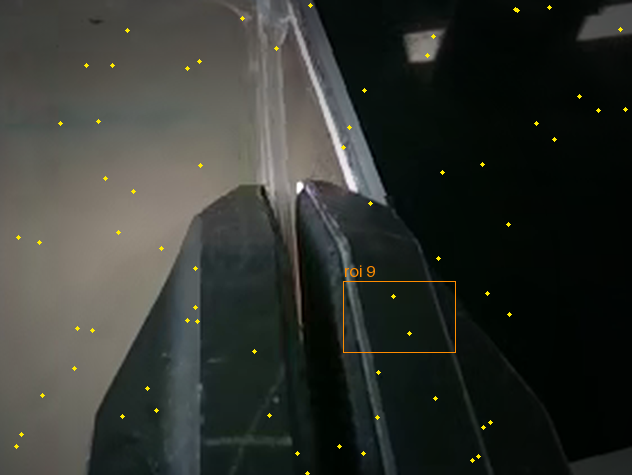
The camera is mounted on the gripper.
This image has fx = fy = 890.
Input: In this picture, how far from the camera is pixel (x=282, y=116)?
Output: About 0.120 metres.
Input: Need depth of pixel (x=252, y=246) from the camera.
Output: About 0.081 metres.
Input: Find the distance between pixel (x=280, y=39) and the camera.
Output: About 0.124 metres.
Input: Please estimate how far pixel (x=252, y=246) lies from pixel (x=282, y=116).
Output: About 0.043 metres.
